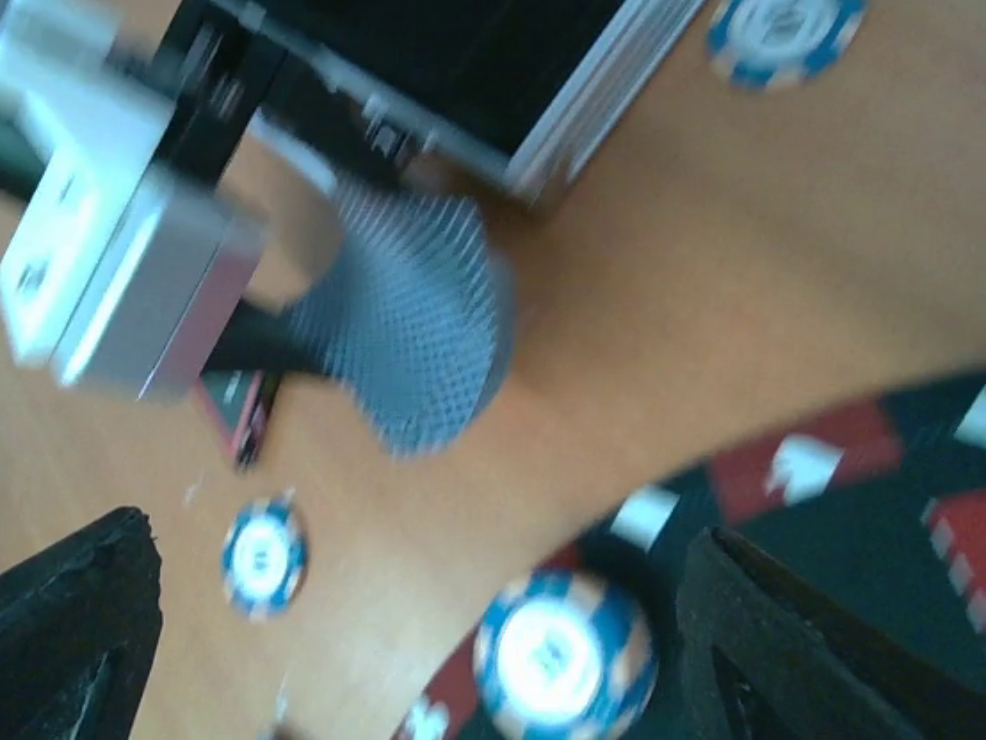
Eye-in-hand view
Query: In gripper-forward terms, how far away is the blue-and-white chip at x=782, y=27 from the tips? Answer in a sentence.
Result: Moving straight along its axis, the tool tip reaches the level of the blue-and-white chip at x=782, y=27 after 14.8 cm.
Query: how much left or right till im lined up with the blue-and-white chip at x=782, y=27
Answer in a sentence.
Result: Taken left-right from the claw, the blue-and-white chip at x=782, y=27 is located 10.3 cm to the right.
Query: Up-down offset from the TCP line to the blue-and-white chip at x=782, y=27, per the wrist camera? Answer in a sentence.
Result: In the gripper frame, the vertical correction needed to align with the blue-and-white chip at x=782, y=27 is 5.3 cm up.
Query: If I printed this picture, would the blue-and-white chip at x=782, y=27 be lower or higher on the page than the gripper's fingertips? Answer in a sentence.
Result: The blue-and-white chip at x=782, y=27 is higher in the picture.
